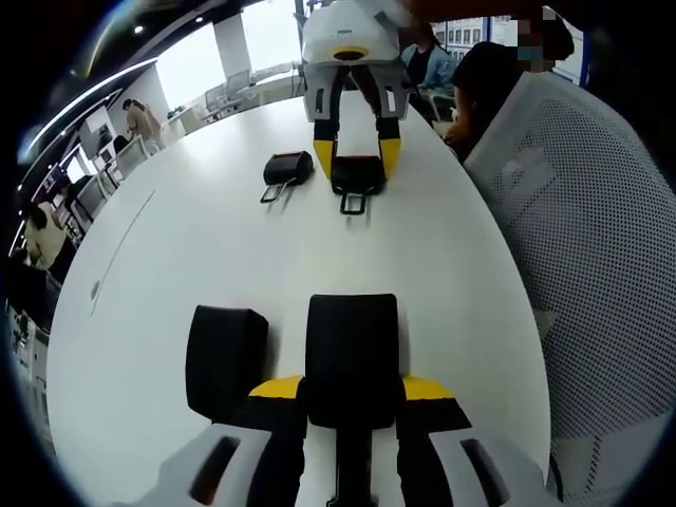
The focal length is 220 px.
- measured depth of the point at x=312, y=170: 26 cm.
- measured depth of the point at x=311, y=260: 18 cm.
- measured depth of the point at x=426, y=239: 19 cm.
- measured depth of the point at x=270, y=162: 24 cm.
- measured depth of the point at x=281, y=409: 7 cm.
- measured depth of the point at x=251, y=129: 39 cm.
